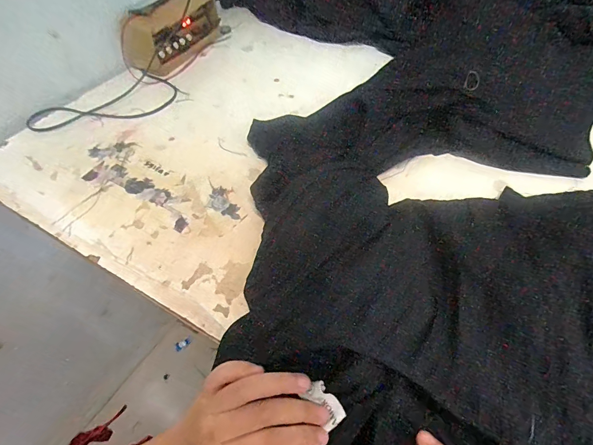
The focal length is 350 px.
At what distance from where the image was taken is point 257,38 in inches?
28.20

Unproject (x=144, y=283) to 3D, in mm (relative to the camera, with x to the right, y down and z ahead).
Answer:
(-170, 69, 395)

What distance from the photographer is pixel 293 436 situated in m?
0.223

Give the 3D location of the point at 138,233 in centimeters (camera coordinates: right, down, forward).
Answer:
(-19.4, 1.5, 43.5)

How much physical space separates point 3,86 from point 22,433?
74.8 cm

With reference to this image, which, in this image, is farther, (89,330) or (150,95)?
(89,330)

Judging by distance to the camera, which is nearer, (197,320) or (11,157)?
(197,320)

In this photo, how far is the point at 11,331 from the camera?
0.685m

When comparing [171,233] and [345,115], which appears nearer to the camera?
[171,233]

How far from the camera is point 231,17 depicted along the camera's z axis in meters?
0.765

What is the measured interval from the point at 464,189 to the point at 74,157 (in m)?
0.550

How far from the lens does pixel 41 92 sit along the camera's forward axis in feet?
1.921

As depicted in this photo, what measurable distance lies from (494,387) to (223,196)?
364 mm

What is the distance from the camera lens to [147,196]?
476mm

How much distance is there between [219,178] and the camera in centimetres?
48.9

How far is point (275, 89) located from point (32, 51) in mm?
353

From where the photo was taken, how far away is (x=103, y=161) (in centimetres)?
51.7

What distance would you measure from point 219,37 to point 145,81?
19.2 centimetres

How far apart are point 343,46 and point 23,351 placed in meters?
0.889

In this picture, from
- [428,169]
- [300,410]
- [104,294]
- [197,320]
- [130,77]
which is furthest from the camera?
[104,294]

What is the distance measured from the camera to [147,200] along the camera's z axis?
1.543 ft

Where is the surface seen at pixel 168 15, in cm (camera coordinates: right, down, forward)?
(-22.8, -37.2, 64.9)

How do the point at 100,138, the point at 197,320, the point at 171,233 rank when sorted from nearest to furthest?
1. the point at 197,320
2. the point at 171,233
3. the point at 100,138
